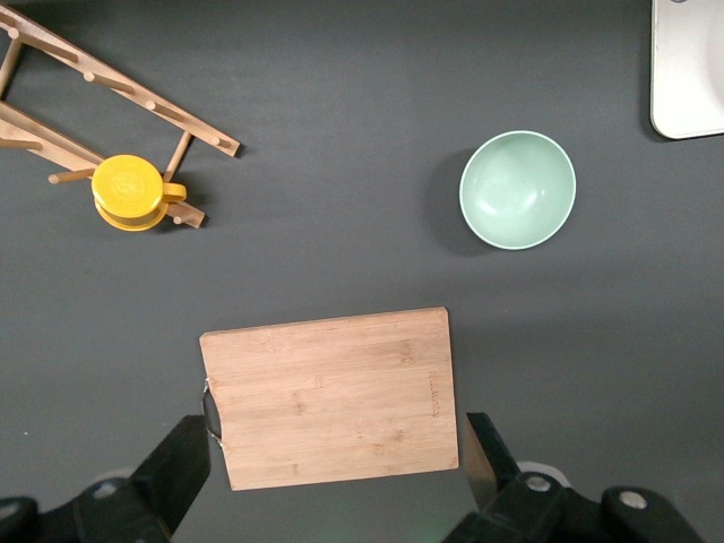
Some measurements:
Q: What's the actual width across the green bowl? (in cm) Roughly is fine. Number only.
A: 13
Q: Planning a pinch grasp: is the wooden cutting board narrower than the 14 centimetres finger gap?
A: No.
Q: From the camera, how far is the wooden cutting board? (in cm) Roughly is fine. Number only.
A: 60
